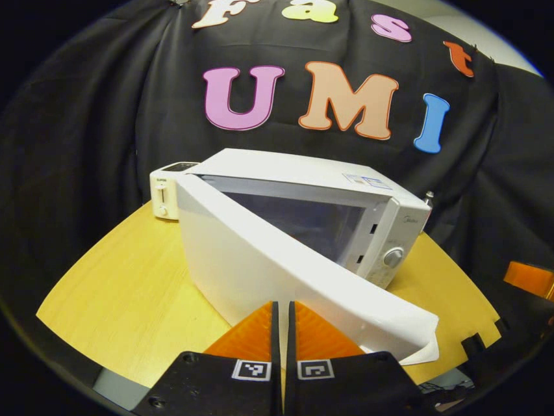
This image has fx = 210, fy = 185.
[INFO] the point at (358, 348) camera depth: 7.6 cm
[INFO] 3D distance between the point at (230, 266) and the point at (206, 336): 18.9 cm
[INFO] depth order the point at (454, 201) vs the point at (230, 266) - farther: the point at (454, 201)
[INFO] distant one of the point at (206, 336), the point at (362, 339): the point at (206, 336)
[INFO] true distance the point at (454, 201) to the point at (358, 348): 102.2 cm
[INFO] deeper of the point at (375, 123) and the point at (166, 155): the point at (166, 155)
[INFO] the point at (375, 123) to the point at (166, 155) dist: 83.1 cm
